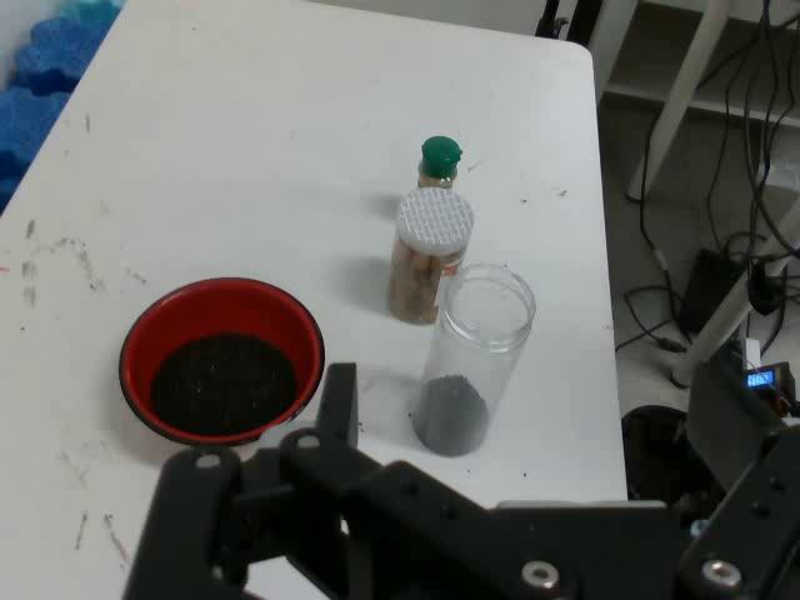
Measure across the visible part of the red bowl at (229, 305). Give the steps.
Physical span: about 15.4 cm
Opposite edges: (120, 361), (323, 361)
Span in pixels = 323 - 120 = 203 px
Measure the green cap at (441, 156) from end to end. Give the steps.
Physical span: about 3.8 cm
Opposite edges: (440, 178), (443, 137)
Span in pixels = sqrt((443 - 440)^2 + (178 - 137)^2) = 41 px
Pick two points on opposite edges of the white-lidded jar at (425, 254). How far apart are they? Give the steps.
Physical span: about 5.7 cm
Opposite edges: (394, 247), (458, 263)
Span in pixels = sqrt((458 - 394)^2 + (263 - 247)^2) = 66 px
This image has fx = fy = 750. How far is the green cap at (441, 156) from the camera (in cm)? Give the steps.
Depth = focal length * physical span / span in pixels = 750 * 3.8 / 41 = 69.5 cm
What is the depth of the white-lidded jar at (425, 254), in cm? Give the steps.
Depth = focal length * physical span / span in pixels = 750 * 5.7 / 66 = 64.8 cm
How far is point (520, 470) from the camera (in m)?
0.625
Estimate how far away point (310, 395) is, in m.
0.581
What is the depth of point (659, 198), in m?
1.622
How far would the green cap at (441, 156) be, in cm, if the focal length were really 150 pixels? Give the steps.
Depth = focal length * physical span / span in pixels = 150 * 3.8 / 41 = 13.9 cm
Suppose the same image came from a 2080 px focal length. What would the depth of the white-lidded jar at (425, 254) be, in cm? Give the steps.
Depth = focal length * physical span / span in pixels = 2080 * 5.7 / 66 = 179.6 cm
